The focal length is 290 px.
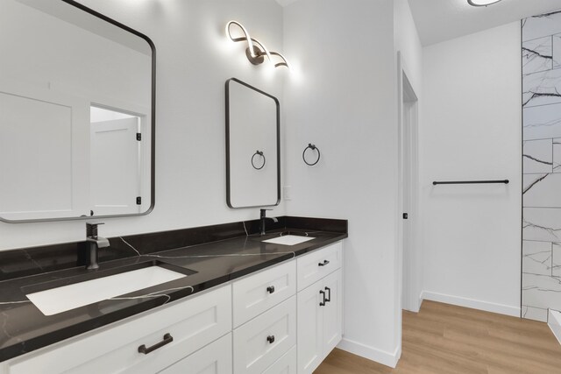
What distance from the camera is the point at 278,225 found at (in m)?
2.33

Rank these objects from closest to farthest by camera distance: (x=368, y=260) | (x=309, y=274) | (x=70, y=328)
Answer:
(x=70, y=328), (x=309, y=274), (x=368, y=260)

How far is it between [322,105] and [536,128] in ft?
6.42

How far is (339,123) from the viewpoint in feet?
7.00

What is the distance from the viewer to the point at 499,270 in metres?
2.73

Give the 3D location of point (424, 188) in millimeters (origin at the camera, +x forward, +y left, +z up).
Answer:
(3088, -1527, -19)

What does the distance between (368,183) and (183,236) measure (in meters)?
1.24

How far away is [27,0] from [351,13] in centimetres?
183

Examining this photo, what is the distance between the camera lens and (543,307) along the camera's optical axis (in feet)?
8.28

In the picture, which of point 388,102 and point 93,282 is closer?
point 93,282

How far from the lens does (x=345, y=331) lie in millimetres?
2088

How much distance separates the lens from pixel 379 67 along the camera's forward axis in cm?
198

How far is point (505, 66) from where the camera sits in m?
2.71

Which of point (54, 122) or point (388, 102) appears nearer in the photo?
point (54, 122)

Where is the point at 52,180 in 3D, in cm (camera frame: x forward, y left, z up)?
(113, 89, 2)

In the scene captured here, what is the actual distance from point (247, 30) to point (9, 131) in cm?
158

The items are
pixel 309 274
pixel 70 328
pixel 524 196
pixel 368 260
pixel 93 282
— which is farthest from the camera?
pixel 524 196

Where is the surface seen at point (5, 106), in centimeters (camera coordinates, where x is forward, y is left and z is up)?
(102, 96, 28)

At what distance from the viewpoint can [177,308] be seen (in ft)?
3.04

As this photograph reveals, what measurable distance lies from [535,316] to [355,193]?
2.09m

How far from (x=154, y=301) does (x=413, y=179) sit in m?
2.57

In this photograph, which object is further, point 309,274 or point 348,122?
point 348,122

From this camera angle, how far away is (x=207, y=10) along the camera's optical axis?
1.77 meters
